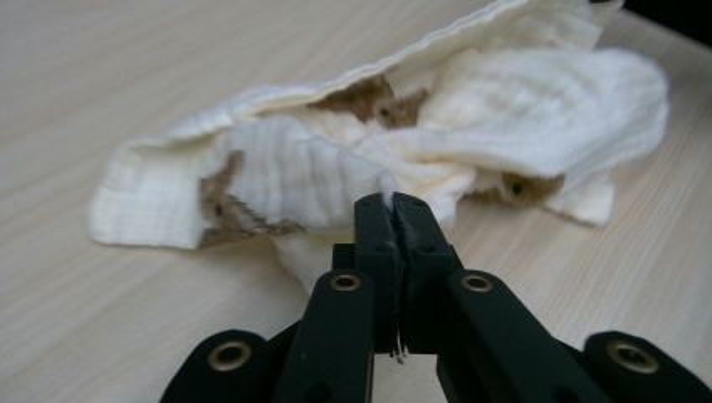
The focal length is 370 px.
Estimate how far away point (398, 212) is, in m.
0.094
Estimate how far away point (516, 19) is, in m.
0.179
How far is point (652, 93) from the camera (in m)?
0.159
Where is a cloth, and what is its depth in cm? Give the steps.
Position in the image: (501, 115)
Edge pixels: (89, 215), (666, 86)
Size in pixels = sqrt((666 - 89)**2 + (215 - 86)**2) = 591 px
Actual size ~ 26.6 cm
Distance = focal length * actual size / size in pixels = 370 * 26.6 / 591 = 16.7 cm
